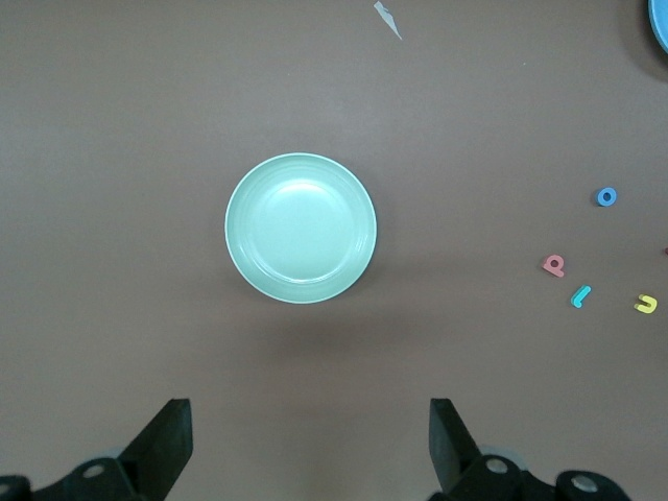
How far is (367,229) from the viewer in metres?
0.533

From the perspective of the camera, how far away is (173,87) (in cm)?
52.0

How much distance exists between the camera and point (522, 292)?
56.6 centimetres

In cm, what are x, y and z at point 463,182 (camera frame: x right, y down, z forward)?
(17.0, -9.8, 54.1)

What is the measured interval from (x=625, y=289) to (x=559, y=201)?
0.529 ft

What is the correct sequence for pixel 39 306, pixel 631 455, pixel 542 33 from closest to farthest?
pixel 542 33 → pixel 39 306 → pixel 631 455

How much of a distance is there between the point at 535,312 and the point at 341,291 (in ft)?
0.917

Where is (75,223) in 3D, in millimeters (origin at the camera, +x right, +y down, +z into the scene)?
(-358, -43, 549)

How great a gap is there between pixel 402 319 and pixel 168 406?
1.505 ft

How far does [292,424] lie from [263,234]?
11.26 inches

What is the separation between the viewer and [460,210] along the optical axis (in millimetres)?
547

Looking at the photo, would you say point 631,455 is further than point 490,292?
Yes

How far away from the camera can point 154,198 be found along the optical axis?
54.4 cm

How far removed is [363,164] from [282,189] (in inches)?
4.45

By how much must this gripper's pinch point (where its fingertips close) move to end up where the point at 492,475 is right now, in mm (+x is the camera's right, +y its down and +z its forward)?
(49, -7, -64)

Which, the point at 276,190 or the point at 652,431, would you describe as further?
the point at 652,431

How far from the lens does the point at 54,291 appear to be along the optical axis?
565 mm

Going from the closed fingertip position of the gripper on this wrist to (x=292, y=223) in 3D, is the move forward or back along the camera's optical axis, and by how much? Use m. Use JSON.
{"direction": "forward", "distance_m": 0.381}

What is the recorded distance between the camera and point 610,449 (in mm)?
605

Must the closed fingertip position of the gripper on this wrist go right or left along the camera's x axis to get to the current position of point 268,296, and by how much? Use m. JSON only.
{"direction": "left", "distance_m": 0.085}

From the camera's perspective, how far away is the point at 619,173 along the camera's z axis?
0.539 metres

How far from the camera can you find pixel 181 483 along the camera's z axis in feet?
2.019

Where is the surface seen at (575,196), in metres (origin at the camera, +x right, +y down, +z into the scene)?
(0.323, -0.079, 0.544)

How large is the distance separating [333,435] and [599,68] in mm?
621

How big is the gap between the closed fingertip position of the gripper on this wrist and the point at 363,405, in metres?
0.460

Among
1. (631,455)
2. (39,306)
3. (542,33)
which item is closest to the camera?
(542,33)

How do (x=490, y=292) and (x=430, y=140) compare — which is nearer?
(x=430, y=140)
